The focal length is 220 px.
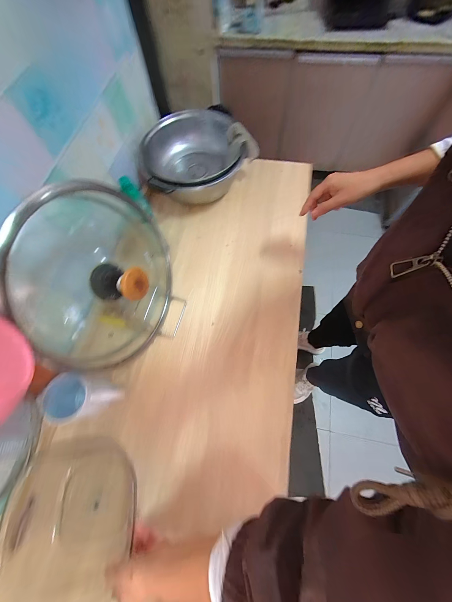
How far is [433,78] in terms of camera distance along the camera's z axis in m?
1.106

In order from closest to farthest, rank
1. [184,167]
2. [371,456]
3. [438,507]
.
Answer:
[438,507] → [184,167] → [371,456]

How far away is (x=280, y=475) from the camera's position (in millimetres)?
415

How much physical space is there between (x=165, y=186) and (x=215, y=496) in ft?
2.206

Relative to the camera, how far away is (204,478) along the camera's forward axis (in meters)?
0.426

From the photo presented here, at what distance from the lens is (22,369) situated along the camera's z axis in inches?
9.55

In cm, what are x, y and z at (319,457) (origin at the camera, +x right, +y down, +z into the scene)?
(43.3, 72.8, 104.0)

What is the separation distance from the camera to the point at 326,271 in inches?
50.30

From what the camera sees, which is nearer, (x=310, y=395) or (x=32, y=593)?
(x=32, y=593)

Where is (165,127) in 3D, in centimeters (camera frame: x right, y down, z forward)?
(-17.2, -49.0, 63.2)

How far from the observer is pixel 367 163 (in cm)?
142.8

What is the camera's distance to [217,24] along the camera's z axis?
1.009m

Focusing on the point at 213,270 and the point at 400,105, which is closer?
the point at 213,270

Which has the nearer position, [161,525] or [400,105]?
[161,525]

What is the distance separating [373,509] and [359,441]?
115.3 centimetres

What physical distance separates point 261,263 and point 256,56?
117.8 cm

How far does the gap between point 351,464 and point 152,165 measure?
1.421m

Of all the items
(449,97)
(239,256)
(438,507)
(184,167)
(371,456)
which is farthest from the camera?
(449,97)

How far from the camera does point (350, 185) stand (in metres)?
0.384

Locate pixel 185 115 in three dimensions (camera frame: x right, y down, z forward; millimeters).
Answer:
(-115, -521, 628)

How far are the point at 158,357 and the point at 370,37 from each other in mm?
1619

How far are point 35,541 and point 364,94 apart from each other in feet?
6.759

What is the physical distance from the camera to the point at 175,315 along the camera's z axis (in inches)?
21.35
